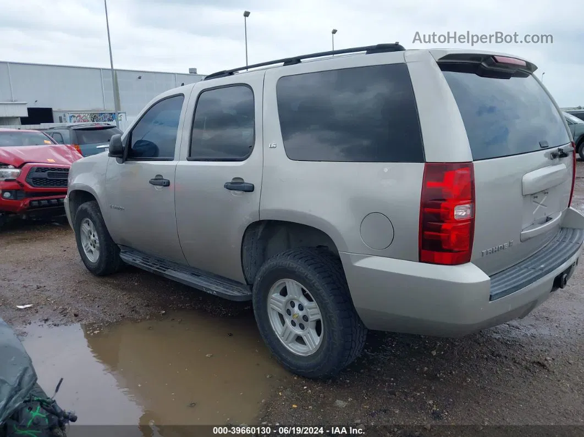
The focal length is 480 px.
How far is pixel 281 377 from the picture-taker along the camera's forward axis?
321 centimetres

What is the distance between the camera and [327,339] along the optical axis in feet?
9.53

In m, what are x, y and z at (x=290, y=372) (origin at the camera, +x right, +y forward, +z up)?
(-0.01, 3.24, -1.03)

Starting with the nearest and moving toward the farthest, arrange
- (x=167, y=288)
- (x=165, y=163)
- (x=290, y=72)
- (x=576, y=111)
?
1. (x=290, y=72)
2. (x=165, y=163)
3. (x=167, y=288)
4. (x=576, y=111)

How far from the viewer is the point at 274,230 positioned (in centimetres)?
339

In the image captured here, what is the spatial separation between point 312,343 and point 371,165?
1.20 metres

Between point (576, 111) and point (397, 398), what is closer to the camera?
point (397, 398)

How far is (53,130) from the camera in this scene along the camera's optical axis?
497 inches

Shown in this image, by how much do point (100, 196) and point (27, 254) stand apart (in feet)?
7.89

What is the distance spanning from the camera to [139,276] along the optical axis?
5293 millimetres

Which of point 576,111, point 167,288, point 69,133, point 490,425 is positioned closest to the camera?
point 490,425

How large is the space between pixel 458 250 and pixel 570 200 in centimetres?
171

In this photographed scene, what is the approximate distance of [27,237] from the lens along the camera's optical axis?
753 centimetres

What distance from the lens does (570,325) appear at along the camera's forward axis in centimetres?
388

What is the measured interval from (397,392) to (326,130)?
1682 mm

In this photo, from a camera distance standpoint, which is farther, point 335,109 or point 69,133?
point 69,133

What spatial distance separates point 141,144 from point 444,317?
10.1 feet

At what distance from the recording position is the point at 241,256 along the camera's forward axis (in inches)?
137

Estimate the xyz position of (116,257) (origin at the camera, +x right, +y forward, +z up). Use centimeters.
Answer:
(-185, 508, -41)

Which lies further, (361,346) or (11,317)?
(11,317)

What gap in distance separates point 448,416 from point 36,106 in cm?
4721

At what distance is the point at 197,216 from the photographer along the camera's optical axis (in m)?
3.67

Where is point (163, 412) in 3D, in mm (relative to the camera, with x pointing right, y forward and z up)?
(-767, 2873, -1155)
